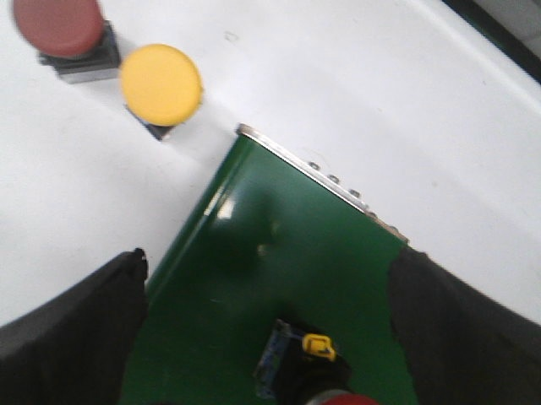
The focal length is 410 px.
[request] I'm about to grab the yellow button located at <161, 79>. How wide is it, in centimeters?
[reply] 3.7 centimeters
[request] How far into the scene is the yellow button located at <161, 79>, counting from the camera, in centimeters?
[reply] 20.0 centimeters
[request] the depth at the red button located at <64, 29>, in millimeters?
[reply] 188 millimeters
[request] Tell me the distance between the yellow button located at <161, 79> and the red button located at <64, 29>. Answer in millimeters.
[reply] 46 millimeters
